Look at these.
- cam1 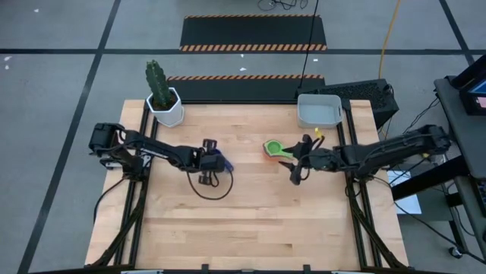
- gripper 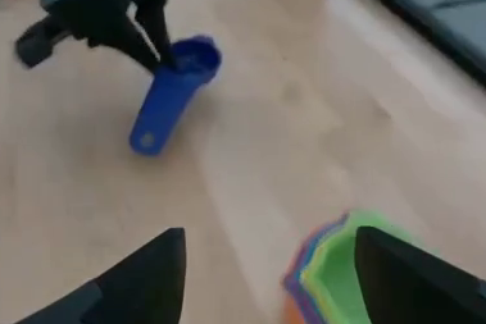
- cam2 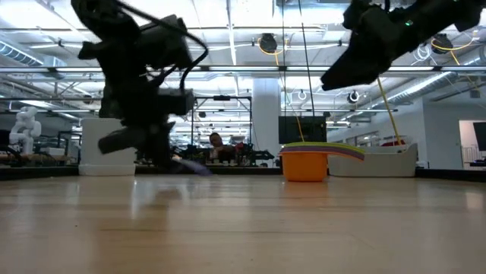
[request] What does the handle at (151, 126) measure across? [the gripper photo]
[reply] ~3.4 cm.
